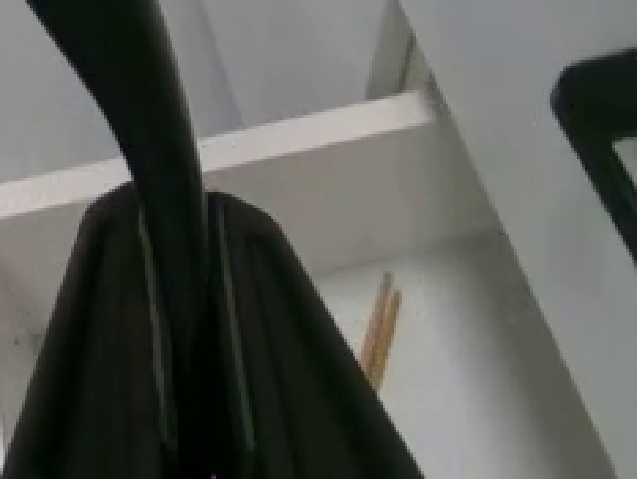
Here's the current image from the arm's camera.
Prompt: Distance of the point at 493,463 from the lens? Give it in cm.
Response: 48.9 centimeters

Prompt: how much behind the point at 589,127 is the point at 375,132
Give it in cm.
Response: 16.5 centimeters

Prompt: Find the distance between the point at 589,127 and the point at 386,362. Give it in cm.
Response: 27.9 centimeters

